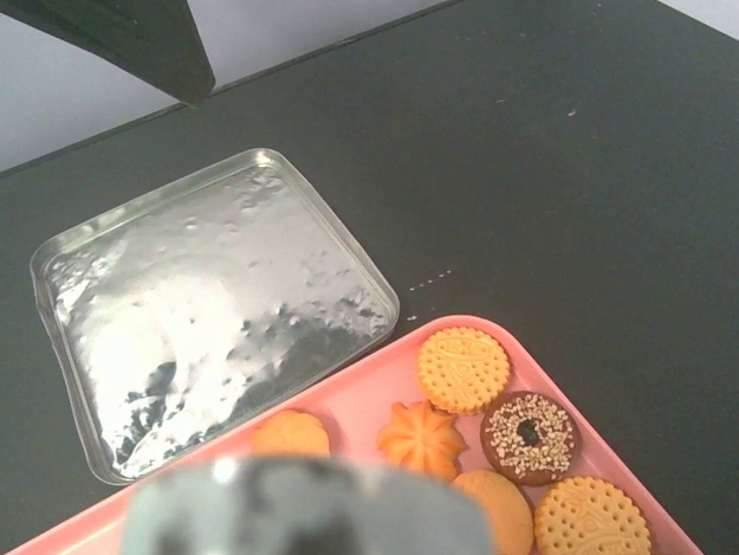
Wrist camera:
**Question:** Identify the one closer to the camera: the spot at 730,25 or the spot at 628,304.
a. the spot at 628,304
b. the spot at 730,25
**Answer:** a.

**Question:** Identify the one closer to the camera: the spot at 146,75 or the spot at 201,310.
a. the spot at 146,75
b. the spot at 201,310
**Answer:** a.

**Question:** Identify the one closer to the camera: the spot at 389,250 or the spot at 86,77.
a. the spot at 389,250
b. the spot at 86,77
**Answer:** a.

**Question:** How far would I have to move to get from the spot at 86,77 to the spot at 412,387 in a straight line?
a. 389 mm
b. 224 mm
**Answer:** a.

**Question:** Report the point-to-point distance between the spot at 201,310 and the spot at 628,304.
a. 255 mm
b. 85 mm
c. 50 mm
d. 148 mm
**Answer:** a.

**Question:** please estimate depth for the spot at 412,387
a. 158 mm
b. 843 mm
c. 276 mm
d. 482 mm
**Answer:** c.

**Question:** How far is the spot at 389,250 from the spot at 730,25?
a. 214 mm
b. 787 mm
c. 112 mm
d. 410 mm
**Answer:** d.

